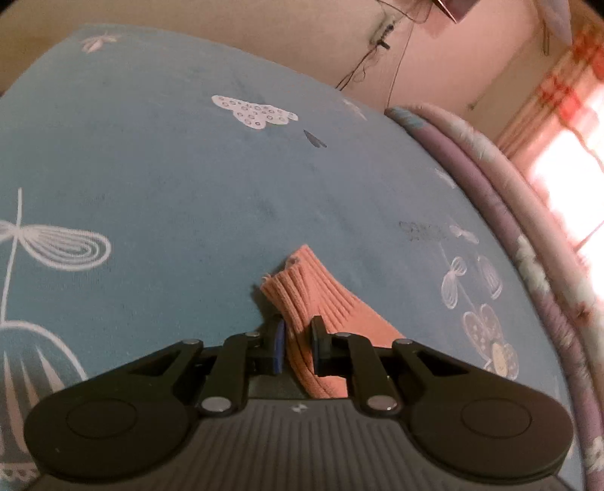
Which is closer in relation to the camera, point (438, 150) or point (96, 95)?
point (96, 95)

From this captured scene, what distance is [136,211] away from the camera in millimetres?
158

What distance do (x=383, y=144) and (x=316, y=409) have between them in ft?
1.86

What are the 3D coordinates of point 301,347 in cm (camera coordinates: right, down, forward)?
(0.1, 4.9, 14.2)

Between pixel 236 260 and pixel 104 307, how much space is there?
8.9 cm

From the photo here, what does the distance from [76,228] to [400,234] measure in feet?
1.04

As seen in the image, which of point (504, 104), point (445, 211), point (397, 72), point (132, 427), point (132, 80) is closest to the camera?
point (132, 427)

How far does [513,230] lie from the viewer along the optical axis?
641 millimetres

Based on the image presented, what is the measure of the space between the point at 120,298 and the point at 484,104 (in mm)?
2542

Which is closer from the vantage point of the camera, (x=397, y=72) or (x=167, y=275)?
(x=167, y=275)

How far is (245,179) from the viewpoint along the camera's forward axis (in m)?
0.23

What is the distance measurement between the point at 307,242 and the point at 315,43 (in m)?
1.23

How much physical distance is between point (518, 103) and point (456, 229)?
217.3 centimetres

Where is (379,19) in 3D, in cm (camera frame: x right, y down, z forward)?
(39.1, -114.2, 96.5)

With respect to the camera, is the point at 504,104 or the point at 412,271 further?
the point at 504,104

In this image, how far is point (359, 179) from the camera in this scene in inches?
13.82

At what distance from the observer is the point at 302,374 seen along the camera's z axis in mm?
140

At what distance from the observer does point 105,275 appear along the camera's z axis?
12.5cm

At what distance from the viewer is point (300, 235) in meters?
0.22

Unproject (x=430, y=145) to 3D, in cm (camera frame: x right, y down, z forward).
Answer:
(43.9, -36.4, 81.6)

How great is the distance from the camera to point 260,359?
9.4cm

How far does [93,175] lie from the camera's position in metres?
0.15

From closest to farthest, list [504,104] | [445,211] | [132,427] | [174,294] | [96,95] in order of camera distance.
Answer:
[132,427] < [174,294] < [96,95] < [445,211] < [504,104]
